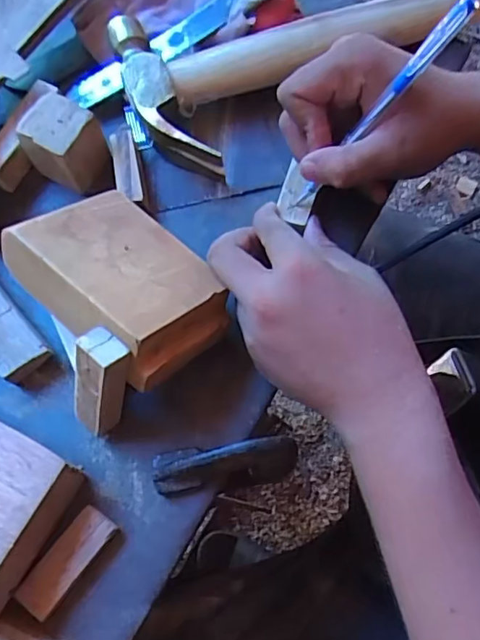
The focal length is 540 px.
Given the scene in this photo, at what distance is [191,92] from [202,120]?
18mm

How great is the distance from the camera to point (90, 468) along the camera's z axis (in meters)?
0.315

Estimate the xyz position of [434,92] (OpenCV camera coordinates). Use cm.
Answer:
(10.9, -12.6, 30.3)

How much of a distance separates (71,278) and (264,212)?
0.118 m

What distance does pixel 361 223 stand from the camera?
1.174 feet

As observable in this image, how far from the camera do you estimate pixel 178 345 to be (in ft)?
0.959

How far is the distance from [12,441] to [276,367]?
14.2 cm

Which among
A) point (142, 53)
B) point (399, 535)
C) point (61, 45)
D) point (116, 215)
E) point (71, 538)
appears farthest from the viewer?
point (61, 45)

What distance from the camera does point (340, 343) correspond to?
271 millimetres

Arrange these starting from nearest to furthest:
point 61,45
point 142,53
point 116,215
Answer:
point 116,215, point 142,53, point 61,45

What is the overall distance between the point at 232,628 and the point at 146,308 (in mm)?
300

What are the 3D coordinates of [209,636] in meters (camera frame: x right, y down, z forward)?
(-0.025, 0.261, 0.432)

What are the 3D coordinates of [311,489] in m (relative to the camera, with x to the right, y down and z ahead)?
(0.132, 0.313, 0.967)

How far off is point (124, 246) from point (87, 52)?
191mm

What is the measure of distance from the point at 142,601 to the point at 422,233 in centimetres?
44.4

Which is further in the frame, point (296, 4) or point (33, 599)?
point (296, 4)

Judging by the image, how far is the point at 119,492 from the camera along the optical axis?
30.8 cm

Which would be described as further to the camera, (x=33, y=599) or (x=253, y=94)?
(x=253, y=94)

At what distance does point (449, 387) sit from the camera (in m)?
0.425

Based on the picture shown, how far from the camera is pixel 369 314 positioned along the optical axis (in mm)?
278

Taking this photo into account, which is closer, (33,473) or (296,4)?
(33,473)

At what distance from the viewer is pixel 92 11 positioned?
410 mm

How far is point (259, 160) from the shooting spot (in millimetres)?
378
